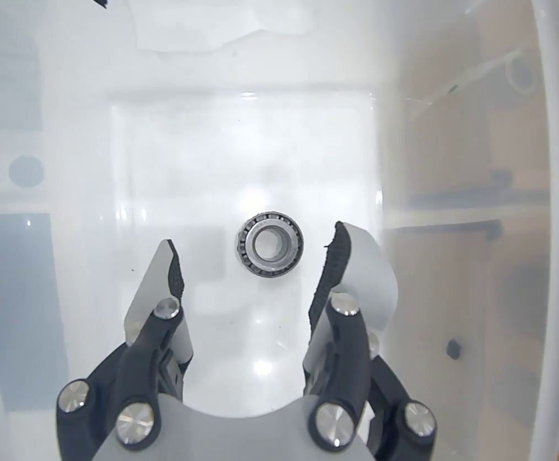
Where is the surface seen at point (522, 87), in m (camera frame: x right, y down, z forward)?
(0.088, -0.052, 0.099)

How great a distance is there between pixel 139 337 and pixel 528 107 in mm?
153

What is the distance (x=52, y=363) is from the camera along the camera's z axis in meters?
0.14

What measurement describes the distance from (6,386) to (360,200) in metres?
0.25

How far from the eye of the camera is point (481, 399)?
116 mm

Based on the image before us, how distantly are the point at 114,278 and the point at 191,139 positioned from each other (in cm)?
9.6

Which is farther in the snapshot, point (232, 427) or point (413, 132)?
point (413, 132)

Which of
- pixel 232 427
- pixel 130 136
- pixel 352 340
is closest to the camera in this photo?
pixel 232 427

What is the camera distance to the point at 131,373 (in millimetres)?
63

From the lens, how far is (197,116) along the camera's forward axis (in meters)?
0.16

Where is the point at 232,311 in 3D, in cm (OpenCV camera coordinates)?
(-2.9, 5.0, 16.1)

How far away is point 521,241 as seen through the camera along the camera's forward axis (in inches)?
3.99

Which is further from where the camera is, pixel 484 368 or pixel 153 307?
pixel 484 368

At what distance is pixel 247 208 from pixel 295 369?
10.7 centimetres

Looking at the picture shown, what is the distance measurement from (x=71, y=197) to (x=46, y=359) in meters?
0.10

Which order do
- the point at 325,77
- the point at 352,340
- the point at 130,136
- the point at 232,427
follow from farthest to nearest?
1. the point at 325,77
2. the point at 130,136
3. the point at 352,340
4. the point at 232,427

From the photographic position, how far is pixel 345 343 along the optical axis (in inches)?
2.92

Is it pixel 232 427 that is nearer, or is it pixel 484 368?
pixel 232 427

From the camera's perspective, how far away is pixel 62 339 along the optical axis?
0.14 meters

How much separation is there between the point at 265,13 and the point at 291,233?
0.14m

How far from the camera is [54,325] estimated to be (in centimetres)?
14.1

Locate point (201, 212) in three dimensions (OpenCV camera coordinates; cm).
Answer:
(-4.8, -1.1, 15.8)

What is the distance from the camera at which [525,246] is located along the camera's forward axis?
100 mm
